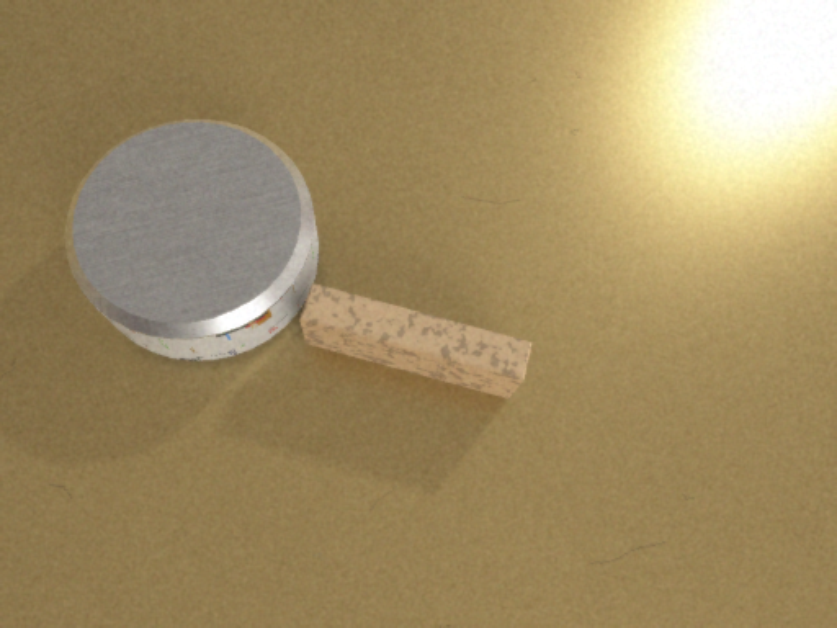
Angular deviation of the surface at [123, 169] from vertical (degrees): 90
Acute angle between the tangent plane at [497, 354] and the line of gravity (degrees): 90
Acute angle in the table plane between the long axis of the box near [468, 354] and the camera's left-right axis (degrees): 15
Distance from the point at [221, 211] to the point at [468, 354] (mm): 98
